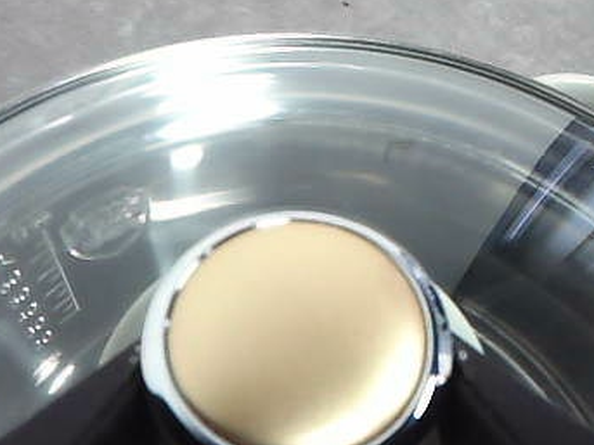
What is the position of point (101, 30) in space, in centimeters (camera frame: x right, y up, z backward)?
(-10.7, 10.5, -42.8)

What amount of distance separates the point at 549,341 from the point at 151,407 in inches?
5.67

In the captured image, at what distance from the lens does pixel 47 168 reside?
0.694ft

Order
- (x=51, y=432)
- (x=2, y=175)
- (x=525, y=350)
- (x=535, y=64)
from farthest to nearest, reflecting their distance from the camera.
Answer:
(x=535, y=64) → (x=525, y=350) → (x=2, y=175) → (x=51, y=432)

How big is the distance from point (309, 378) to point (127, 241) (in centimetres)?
12.9

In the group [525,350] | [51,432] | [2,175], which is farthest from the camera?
[525,350]

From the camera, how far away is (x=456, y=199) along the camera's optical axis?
22.5 centimetres

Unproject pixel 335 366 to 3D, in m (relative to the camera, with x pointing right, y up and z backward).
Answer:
(0.005, -0.018, -0.100)

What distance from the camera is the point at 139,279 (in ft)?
0.718

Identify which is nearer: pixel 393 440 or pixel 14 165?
pixel 393 440

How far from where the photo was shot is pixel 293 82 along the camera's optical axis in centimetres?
22.8

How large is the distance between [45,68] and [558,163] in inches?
11.43

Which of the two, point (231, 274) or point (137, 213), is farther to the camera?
point (137, 213)

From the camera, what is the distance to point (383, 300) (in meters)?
0.105

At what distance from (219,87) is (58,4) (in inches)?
10.05

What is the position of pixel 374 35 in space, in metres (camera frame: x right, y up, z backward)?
(0.043, 0.102, -0.426)

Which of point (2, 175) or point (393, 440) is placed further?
point (2, 175)

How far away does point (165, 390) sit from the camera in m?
0.100

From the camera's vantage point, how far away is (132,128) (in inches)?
8.65

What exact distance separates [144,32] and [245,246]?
34.2 centimetres

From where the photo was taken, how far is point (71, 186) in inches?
8.40

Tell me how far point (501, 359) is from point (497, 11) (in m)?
0.264

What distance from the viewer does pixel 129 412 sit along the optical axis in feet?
0.347
